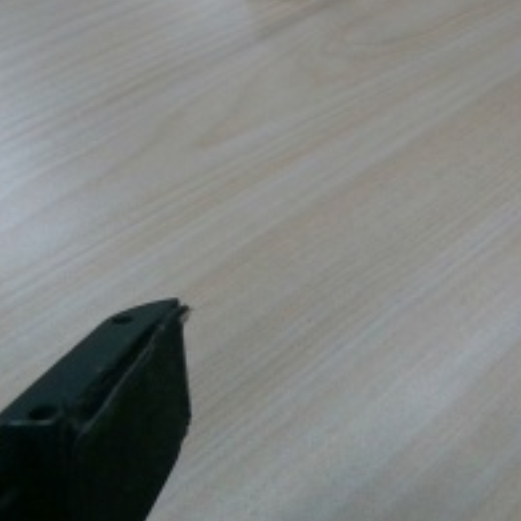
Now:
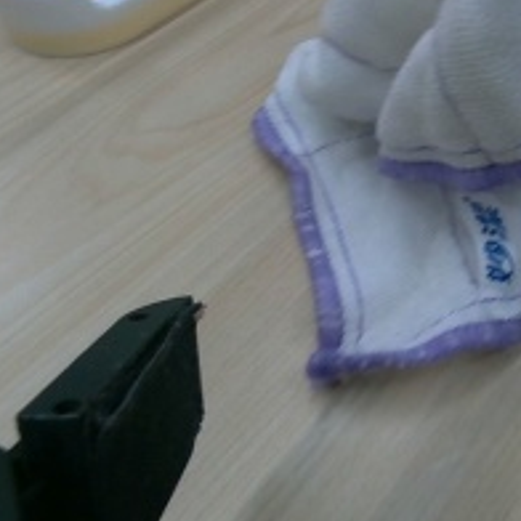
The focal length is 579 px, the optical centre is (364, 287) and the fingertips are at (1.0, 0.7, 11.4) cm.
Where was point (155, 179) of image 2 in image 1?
[361, 73]
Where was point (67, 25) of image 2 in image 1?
out of view
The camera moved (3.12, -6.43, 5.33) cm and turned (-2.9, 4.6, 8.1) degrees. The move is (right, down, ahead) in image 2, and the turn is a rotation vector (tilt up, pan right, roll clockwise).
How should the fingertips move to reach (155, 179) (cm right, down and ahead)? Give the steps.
Same point in image 1: (361, 73)
Lens distortion: small
Without the rotation = (361, 73) rotated by (2.9, -4.6, -8.1) degrees = (281, 44)
Disparity in y = 44 - 179 = -135 px
Pixels from centre = 44 - 287 = -243 px
Depth = (focal length × move down - pixels from centre × move ahead) / disparity = (579 × (-6.43) - (-243) × 5.33) / (-135) = (-3722.97 - (-1295.19)) / (-135) = -2427.78 / (-135) = 18.0 cm
Right of the camera = (x - centre x) × depth / focal length = (155 - 364) × 18.0 / 579 = -6.5 cm
Down from the camera = (y - centre y) × depth / focal length = (179 - 287) × 18.0 / 579 = -3.4 cm
From the fingertips = (right, down, depth) - fingertips = (-6.5, -3.4, 18.0) - (1.0, 0.7, 11.4) = (-7.5, -4.1, 6.6) cm
Between the fingers? no
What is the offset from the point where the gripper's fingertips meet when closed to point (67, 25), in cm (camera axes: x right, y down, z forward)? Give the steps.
Same point in image 1: out of view, so can't triangulate
Estimated depth ≈ 20.9 cm
Right of the camera ≈ -10.8 cm
Down from the camera ≈ -9.6 cm
From the fingertips = (right, down, depth) - fingertips = (-10.8, -9.6, 20.9) - (1.0, 0.7, 11.4) = (-11.8, -10.3, 9.5) cm
Between the fingers? no
